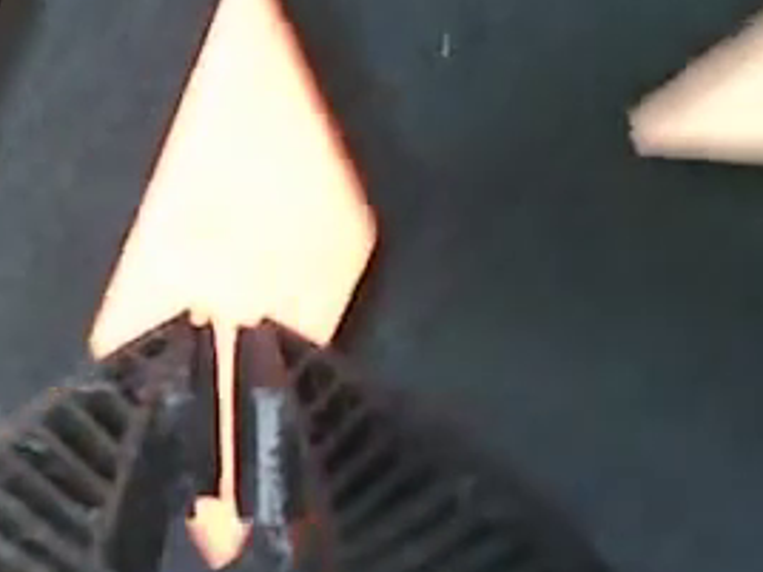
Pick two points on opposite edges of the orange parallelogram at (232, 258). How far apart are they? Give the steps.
Physical size ≈ 2.7 cm
Opposite edges: (134, 220), (348, 304)
Apparent size = √((348 - 134)² + (304 - 220)²) = 230 px
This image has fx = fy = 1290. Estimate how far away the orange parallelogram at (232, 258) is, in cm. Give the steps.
Distance from the camera = focal length × physical size / apparent size = 1290 × 2.7 / 230 = 15.1 cm
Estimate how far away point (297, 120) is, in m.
0.15
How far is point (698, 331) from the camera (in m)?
0.16
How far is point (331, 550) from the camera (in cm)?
9.8
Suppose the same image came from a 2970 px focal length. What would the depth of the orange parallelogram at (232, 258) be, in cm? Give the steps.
Distance from the camera = focal length × physical size / apparent size = 2970 × 2.7 / 230 = 34.9 cm
